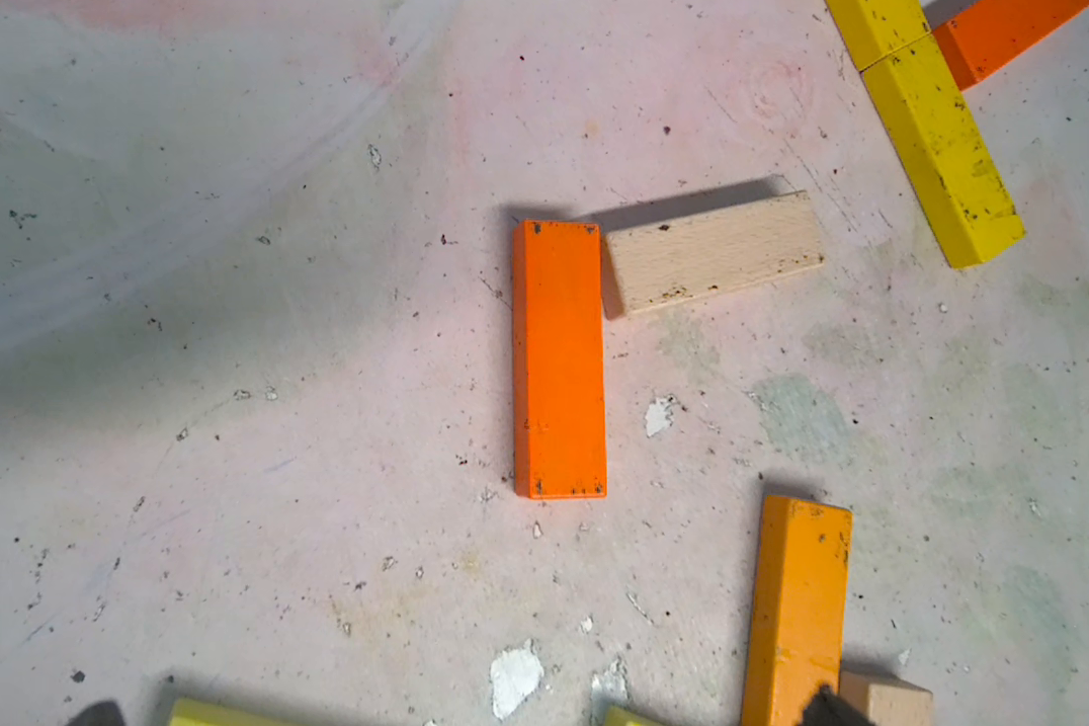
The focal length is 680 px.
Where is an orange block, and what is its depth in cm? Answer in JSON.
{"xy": [555, 248], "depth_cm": 23.3}
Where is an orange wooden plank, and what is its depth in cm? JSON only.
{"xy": [986, 37], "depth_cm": 29.2}
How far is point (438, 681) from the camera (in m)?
0.22
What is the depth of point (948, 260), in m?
0.29
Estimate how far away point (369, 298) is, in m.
0.23
